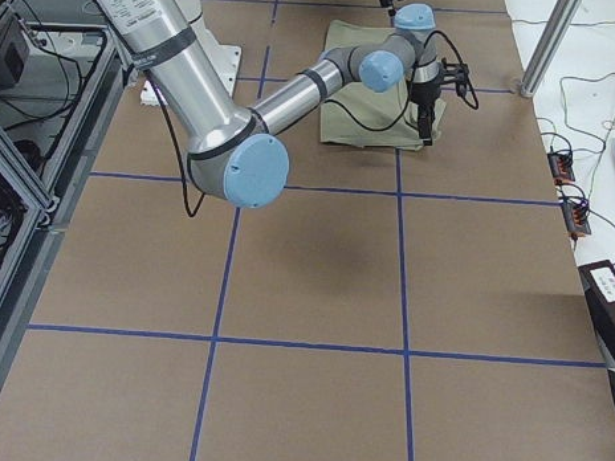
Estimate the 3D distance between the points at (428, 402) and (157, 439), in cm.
51.9
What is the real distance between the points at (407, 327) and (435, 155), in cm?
49.5
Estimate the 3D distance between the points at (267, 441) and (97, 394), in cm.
34.5
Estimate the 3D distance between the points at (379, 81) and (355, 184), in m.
0.360
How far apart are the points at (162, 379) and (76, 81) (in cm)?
197.7
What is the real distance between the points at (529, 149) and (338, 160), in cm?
51.6
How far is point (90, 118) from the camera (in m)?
2.488
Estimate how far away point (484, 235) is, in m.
1.171
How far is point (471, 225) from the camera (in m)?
1.181
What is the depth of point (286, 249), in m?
1.141
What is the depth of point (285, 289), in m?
1.083
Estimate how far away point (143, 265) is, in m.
1.119
